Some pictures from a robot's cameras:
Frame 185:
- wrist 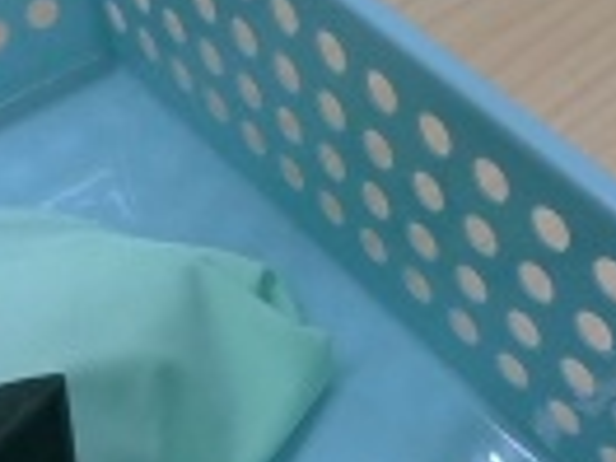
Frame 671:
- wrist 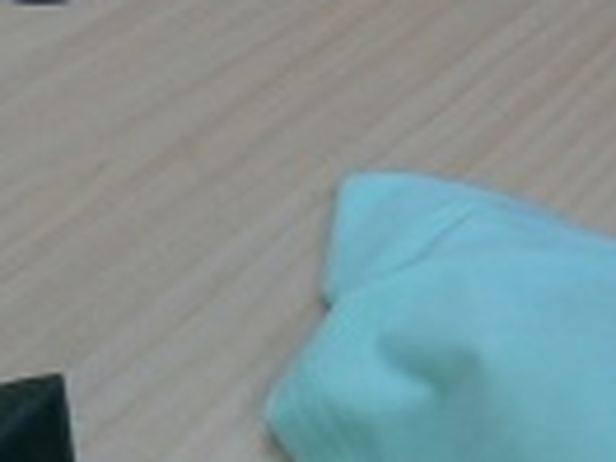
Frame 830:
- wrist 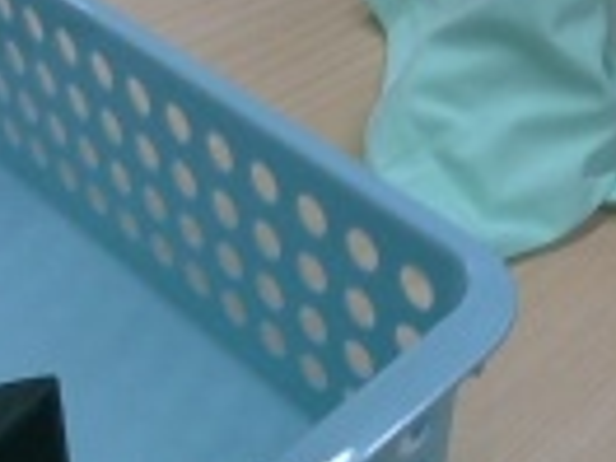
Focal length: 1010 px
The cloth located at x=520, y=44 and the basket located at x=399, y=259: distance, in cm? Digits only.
14.1
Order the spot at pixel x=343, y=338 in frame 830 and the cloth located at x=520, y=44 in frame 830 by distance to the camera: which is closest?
spot at pixel x=343, y=338 in frame 830
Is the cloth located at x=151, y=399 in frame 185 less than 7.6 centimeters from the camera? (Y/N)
N
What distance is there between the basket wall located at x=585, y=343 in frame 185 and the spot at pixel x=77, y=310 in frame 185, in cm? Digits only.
9.5
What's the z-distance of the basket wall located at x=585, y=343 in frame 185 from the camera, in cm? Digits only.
18.6
